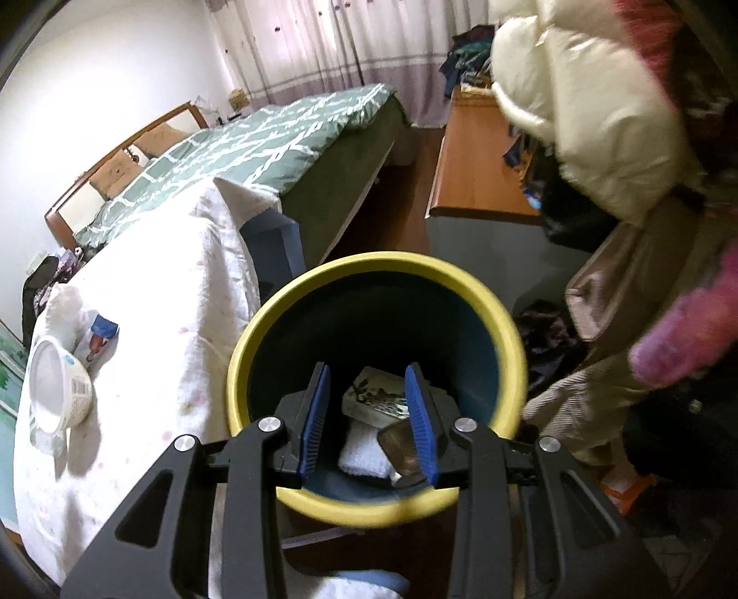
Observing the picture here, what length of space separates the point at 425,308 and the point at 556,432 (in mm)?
328

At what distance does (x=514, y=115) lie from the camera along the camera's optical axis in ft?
0.731

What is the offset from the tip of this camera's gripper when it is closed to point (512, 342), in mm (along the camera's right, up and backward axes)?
(105, 7, -55)

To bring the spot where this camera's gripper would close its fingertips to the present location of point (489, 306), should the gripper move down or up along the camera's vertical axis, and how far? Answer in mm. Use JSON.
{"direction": "up", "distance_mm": 33}

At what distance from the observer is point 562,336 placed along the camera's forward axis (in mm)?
526

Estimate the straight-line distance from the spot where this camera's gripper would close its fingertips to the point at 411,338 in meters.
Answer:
0.182

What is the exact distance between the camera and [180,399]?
6.15 inches

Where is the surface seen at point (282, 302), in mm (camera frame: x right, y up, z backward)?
(-79, -1, -261)

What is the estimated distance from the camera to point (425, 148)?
2076 millimetres

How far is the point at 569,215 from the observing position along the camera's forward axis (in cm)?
26.4

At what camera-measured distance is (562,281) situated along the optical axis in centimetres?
51.7

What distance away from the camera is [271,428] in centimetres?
7.3

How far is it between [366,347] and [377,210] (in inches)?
55.67

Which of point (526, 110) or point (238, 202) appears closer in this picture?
point (526, 110)

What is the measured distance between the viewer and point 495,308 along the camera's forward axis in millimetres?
205

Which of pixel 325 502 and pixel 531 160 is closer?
pixel 325 502

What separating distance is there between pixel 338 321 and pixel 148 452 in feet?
0.723

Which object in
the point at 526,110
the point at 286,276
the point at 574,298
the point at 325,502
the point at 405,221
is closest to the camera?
the point at 325,502

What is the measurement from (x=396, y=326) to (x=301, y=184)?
720mm

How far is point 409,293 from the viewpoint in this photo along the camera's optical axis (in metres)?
0.273

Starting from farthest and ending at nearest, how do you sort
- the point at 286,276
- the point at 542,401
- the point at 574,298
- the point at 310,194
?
1. the point at 310,194
2. the point at 286,276
3. the point at 542,401
4. the point at 574,298

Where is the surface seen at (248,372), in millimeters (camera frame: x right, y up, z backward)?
(-101, -61, -225)

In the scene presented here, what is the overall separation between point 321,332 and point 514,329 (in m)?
0.187

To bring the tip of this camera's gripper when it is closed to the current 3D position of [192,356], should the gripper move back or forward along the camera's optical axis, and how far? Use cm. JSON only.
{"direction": "forward", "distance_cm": 5.2}

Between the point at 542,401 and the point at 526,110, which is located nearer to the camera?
the point at 526,110

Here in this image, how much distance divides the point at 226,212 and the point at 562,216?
0.444 metres

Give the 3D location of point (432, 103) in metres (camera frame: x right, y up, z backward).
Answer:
(0.620, 1.844, -2.109)
